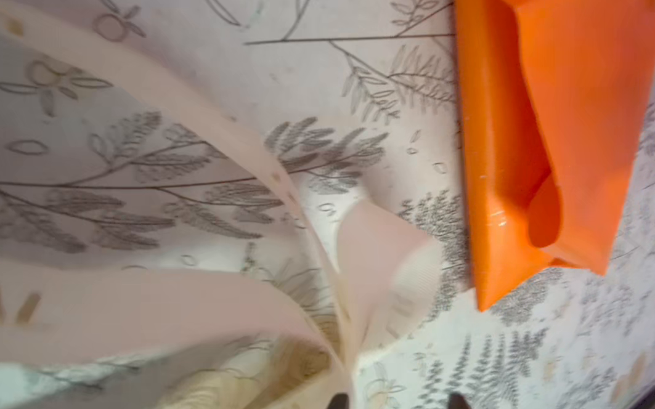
<question>Find the real distance, not the image one, between the spot at 317,34 and the spot at 435,390. Answer in inches.</question>
<answer>Approx. 6.7 inches</answer>
<question>Find the real distance, not the image one, between the spot at 438,400 and the spot at 142,149. Answer in inches.</question>
<answer>Approx. 7.0 inches</answer>
<question>Find the real distance, not the image one, between the spot at 45,50 and the spot at 299,208. Answer in inches.</question>
<answer>Approx. 2.9 inches</answer>
<question>I need to know which of the spot at 299,208 and the spot at 438,400 is farther from the camera.</question>
<answer>The spot at 438,400</answer>
<question>Find the depth of the spot at 82,382. Answer in inches.</question>
<answer>Approx. 4.9 inches</answer>
<question>For this image, determine the depth of the spot at 317,34. Answer in inches.</question>
<answer>Approx. 4.9 inches</answer>
<question>Measured from the camera, is the spot at 435,390 farther than the spot at 45,50? Write 1 for yes and 0 for no.</question>
<answer>1</answer>
<question>please estimate depth for the spot at 142,149
Answer in inches.</question>
<answer>Approx. 4.5 inches</answer>
